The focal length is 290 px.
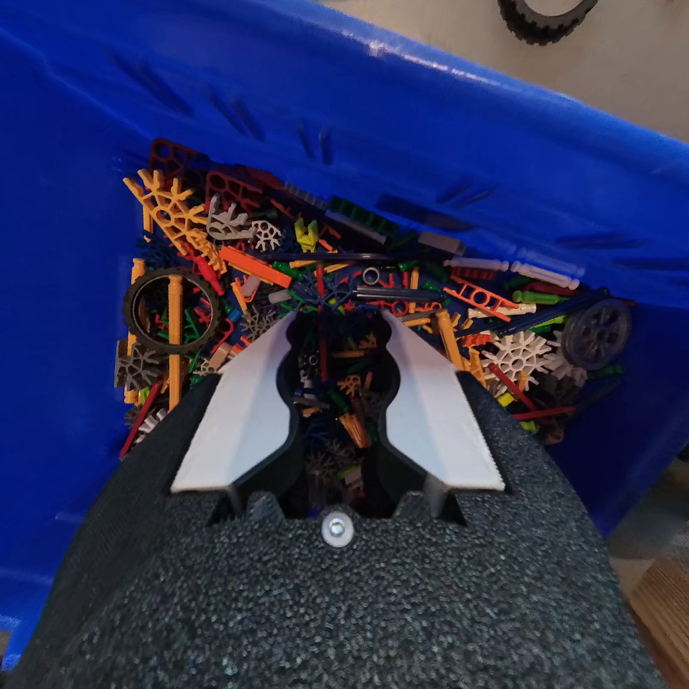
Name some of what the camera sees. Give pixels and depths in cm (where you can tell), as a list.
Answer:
- white snowflake connector (516, 354): 16.1 cm
- black tyre ring (172, 311)
- blue plastic bin (335, 112): 6.7 cm
- dark spoked wheel (596, 333): 15.2 cm

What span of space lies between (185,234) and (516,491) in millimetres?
164

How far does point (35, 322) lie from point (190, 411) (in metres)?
0.087

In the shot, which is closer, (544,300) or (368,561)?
(368,561)

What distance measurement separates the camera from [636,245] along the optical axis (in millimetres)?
86

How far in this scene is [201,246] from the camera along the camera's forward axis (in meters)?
0.141

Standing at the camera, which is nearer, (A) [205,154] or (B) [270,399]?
(B) [270,399]

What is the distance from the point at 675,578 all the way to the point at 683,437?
19.49 inches

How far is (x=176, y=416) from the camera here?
78 millimetres

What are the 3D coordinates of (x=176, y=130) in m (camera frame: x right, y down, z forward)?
(-0.064, -0.082, 0.111)

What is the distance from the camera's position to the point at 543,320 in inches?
5.91

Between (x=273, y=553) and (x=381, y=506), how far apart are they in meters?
0.164

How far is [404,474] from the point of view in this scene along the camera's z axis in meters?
0.069

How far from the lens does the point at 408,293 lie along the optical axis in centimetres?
14.9

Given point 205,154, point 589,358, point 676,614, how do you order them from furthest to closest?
1. point 676,614
2. point 589,358
3. point 205,154

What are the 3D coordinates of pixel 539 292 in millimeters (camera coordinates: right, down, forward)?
(102, -27, 151)

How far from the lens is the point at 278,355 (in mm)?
102

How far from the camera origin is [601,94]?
134 mm
